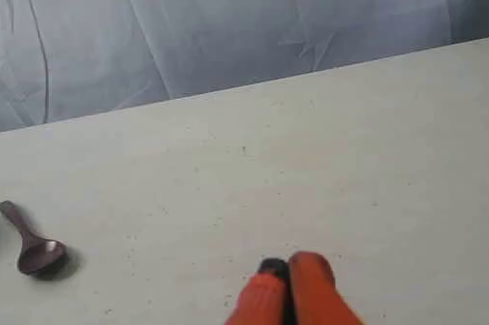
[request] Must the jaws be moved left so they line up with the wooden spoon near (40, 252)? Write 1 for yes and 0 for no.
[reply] 1
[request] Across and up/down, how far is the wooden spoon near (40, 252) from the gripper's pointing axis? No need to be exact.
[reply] Go 0.22 meters left and 0.16 meters down.
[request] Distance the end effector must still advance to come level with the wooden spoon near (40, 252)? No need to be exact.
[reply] Close to 0.29 meters.
